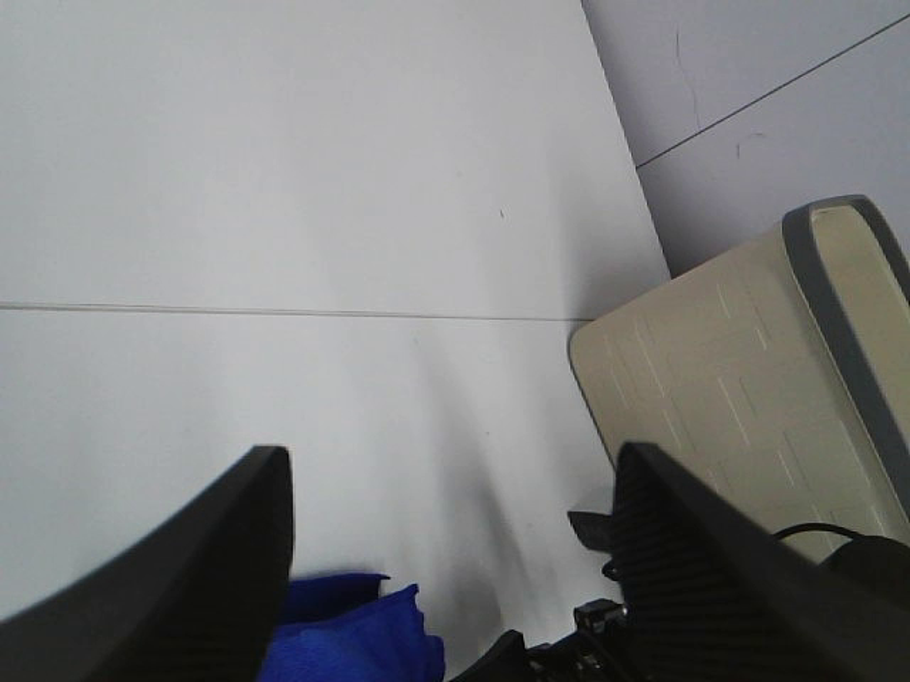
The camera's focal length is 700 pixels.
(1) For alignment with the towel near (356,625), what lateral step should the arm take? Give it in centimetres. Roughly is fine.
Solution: 4 cm left
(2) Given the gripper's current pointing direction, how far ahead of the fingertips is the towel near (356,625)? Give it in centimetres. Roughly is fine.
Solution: approx. 16 cm
